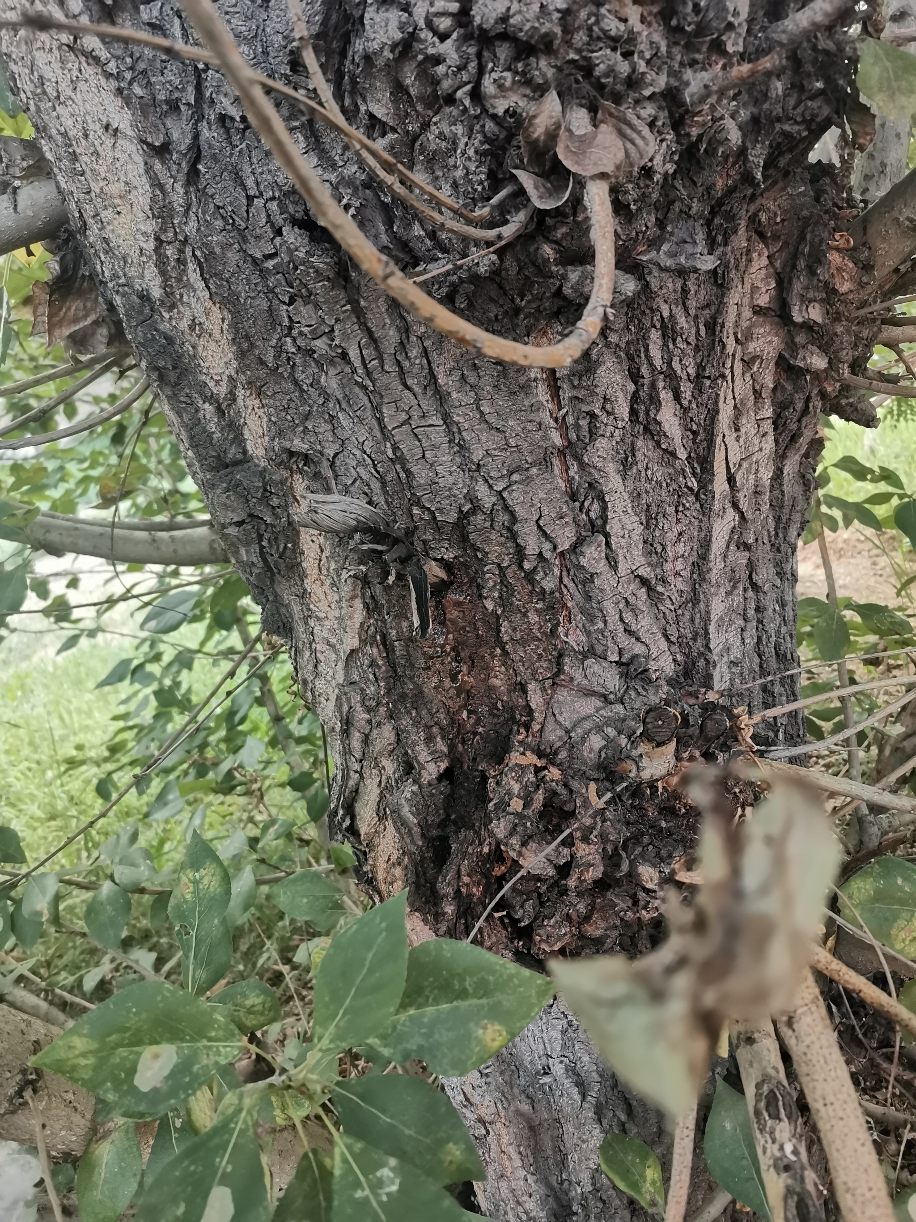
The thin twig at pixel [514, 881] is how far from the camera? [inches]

Around 16.8 inches.

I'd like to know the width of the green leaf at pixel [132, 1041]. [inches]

Around 1.8 inches.

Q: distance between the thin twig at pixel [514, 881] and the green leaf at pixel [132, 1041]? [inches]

Around 6.8 inches.

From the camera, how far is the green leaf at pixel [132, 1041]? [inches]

Around 12.9 inches.

